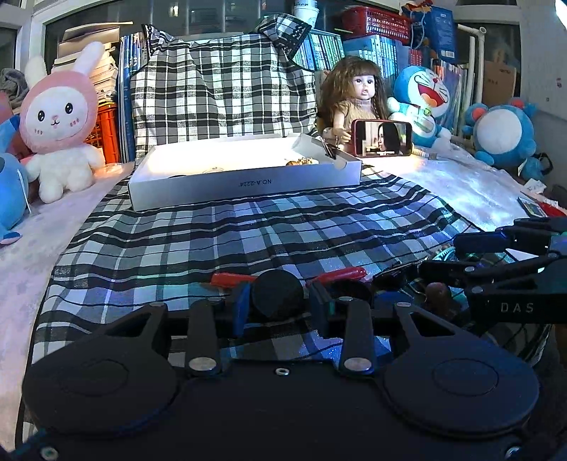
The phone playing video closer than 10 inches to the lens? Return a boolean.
False

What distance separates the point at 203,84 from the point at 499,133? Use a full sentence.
From the point at 203,84 to the point at 499,133 it is 29.0 inches.

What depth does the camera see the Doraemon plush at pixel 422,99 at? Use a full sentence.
Looking through the camera, the Doraemon plush at pixel 422,99 is about 21.9 inches away.

